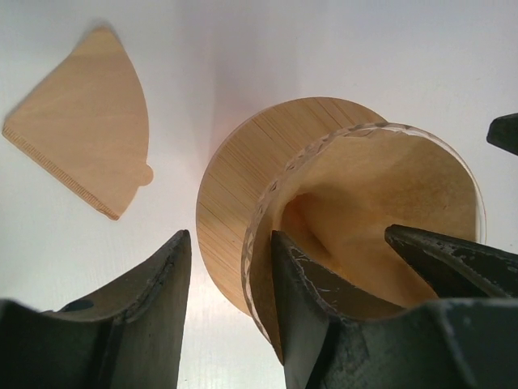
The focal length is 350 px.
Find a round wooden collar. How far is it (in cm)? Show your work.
Location: (286, 127)
Endpoints: (207, 269), (326, 97)
Size in the image = √((326 - 207)² + (269 - 97)²) = 209 px
True size ≈ 10.0 cm
Distance from the camera = focal length × true size / size in the image = 350 × 10.0 / 209 = 16.7 cm
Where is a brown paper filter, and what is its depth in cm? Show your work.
Location: (76, 126)
Endpoints: (48, 75), (145, 161)
Size in the image = √((145 - 48)² + (161 - 75)²) = 130 px
True size ≈ 10.0 cm
Distance from the camera = focal length × true size / size in the image = 350 × 10.0 / 130 = 26.9 cm
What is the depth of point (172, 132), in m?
0.295
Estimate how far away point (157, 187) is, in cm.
30.2
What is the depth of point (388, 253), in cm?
15.5
